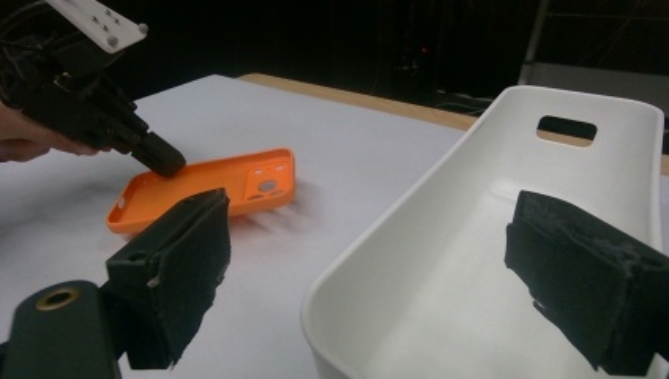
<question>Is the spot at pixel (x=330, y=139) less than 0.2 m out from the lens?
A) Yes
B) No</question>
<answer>B</answer>
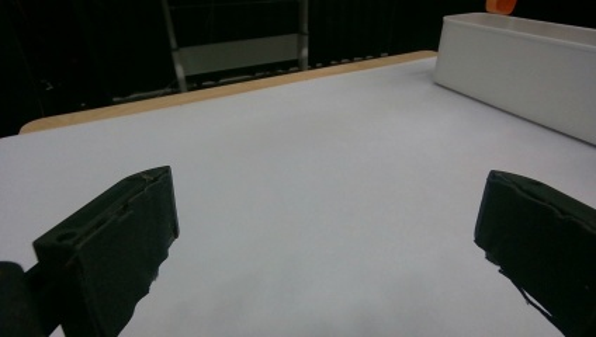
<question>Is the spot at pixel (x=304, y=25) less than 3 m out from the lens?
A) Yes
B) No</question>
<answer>A</answer>
